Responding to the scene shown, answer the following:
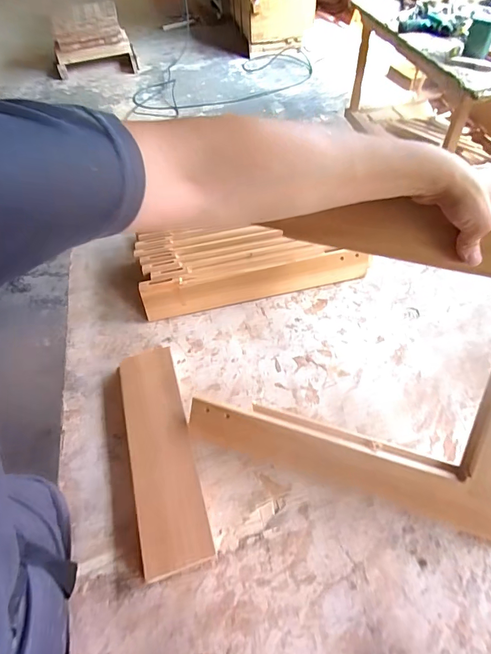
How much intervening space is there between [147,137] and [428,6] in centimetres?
233.0

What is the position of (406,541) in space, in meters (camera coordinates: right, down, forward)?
(0.209, 0.272, 0.539)

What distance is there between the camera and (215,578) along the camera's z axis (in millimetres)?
528

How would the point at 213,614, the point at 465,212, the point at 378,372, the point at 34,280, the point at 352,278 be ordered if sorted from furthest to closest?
the point at 34,280, the point at 352,278, the point at 378,372, the point at 213,614, the point at 465,212

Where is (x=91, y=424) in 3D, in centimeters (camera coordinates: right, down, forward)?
(-24.7, 15.1, 65.5)

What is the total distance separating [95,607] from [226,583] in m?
0.159

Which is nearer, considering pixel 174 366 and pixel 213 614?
pixel 213 614

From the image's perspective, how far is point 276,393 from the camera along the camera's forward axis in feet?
2.192

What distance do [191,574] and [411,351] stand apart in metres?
0.480

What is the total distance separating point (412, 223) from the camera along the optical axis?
1.424ft

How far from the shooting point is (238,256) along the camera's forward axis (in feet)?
2.517

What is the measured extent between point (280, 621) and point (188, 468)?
211 millimetres

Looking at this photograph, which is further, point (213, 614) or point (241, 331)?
point (241, 331)

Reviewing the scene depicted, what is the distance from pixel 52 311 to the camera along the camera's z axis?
6.085ft

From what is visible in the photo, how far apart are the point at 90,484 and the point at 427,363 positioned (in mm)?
571

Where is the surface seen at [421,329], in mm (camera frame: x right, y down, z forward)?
(326, 0, 727)

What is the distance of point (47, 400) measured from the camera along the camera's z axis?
169.3 centimetres

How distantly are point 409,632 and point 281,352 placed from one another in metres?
0.396

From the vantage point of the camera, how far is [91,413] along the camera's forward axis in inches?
26.18

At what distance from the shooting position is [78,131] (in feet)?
0.765

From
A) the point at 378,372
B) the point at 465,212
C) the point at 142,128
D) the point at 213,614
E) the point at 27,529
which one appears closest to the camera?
the point at 142,128

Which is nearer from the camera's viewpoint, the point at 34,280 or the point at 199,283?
the point at 199,283

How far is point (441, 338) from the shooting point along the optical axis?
2.339ft
